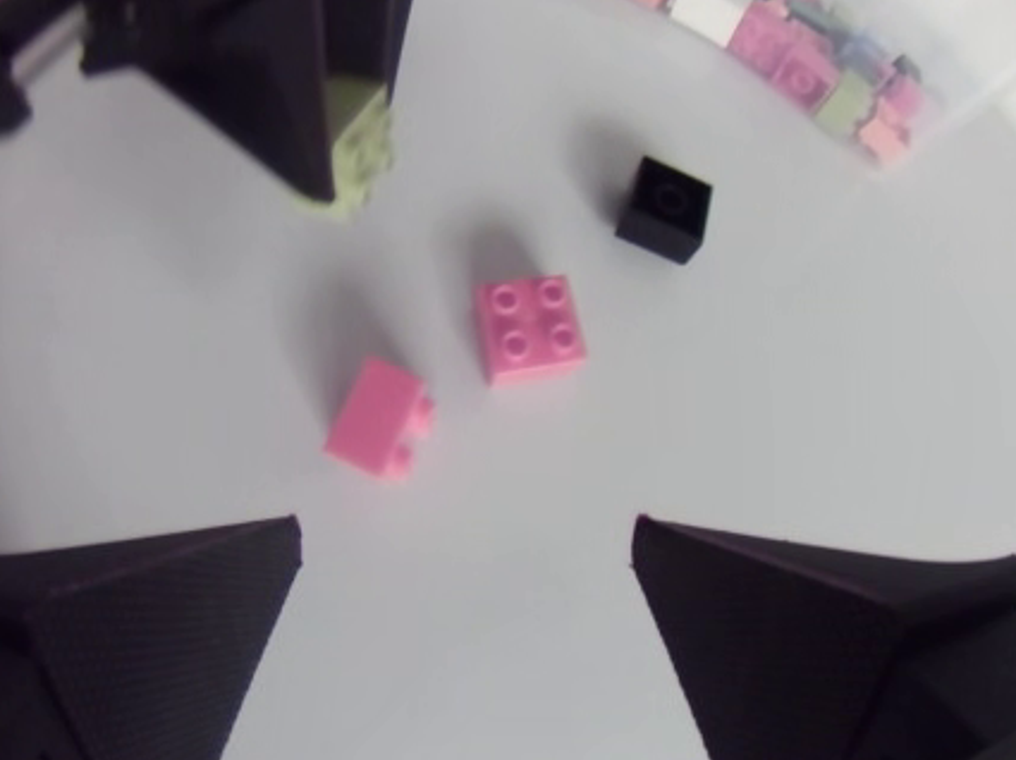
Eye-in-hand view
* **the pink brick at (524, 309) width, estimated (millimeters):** 33
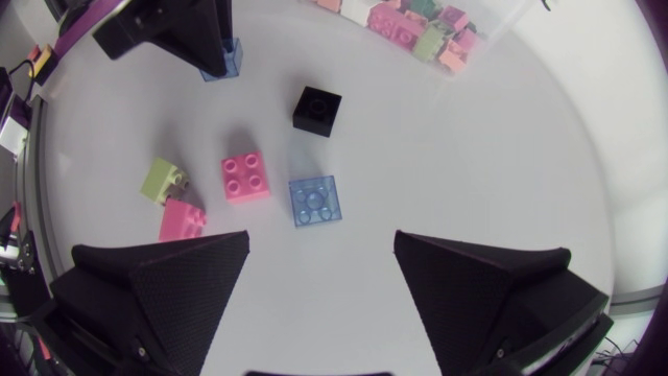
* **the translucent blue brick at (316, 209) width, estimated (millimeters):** 32
